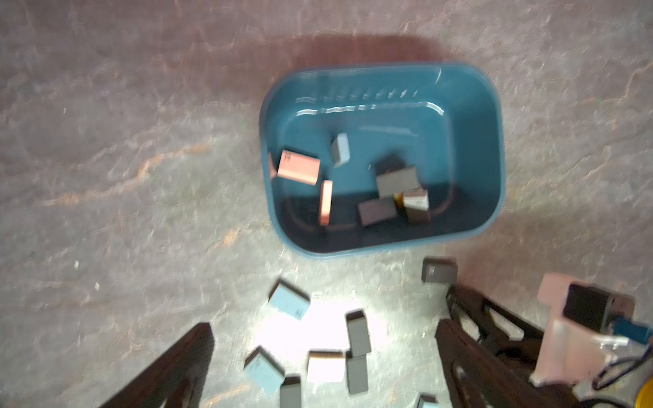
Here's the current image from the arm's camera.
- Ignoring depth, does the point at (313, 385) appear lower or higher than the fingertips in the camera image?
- lower
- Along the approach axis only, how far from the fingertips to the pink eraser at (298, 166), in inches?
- 7.2 inches
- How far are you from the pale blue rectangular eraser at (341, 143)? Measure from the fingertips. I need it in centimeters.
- 17.4 centimeters
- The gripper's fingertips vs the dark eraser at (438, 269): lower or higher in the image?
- lower
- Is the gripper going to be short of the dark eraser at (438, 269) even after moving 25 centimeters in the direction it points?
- no
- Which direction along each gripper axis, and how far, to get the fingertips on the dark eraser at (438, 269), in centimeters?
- 14.8 centimeters to the right, 11.8 centimeters down, 16.5 centimeters forward
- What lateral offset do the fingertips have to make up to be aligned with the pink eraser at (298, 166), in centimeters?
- 2.9 centimeters to the left
